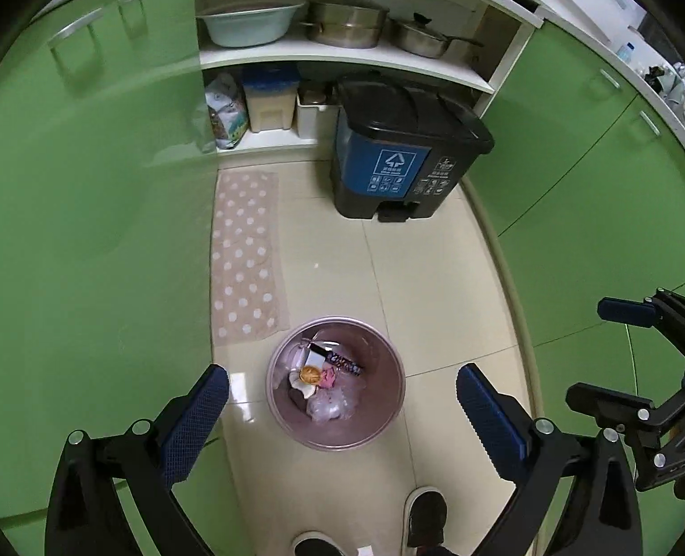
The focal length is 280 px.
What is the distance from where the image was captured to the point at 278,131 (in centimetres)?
84.3

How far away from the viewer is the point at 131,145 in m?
0.240

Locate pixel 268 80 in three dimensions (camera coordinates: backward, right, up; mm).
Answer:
(-649, -219, 593)

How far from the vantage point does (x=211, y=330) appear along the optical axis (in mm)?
646

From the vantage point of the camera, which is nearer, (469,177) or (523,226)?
(523,226)

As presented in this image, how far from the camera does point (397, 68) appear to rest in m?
0.612

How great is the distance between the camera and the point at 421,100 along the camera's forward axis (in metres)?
0.590

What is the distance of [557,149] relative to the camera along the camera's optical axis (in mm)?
515

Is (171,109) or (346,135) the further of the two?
(346,135)

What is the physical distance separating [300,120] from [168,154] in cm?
52.0

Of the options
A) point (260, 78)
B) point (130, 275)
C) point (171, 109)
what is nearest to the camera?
point (130, 275)

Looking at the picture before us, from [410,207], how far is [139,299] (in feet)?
2.540

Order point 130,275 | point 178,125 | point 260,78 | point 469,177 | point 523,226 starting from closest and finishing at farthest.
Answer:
point 130,275
point 178,125
point 260,78
point 523,226
point 469,177

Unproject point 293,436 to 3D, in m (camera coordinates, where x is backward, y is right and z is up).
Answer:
(-0.352, -0.073, -0.231)

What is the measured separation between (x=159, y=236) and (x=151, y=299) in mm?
104

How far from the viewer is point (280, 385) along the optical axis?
42.2cm

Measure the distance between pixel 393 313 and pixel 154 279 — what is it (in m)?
0.593

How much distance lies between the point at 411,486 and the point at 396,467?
78 millimetres

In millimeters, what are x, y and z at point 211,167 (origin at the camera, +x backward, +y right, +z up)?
(-714, -391, 334)

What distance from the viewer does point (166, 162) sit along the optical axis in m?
0.369

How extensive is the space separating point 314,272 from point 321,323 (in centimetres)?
36.3

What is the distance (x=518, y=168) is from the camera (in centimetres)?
68.8

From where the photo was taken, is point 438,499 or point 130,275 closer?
point 130,275
